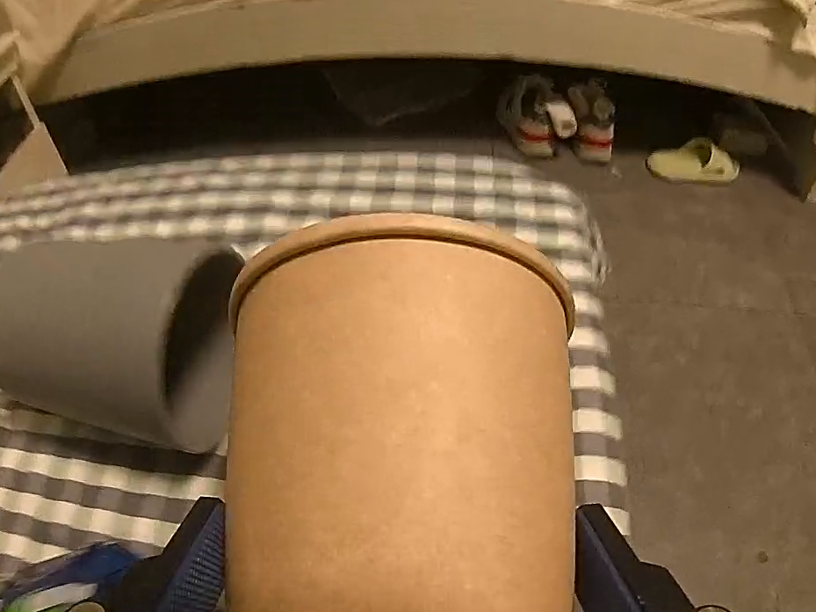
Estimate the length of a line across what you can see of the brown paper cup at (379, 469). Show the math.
Actual span ~ 6.6 cm
Endpoints: (227, 469), (572, 469)
Span in the image = 572 - 227 = 345 px
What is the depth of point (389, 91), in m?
1.20
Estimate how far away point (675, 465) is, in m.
0.72
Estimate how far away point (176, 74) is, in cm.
90.3
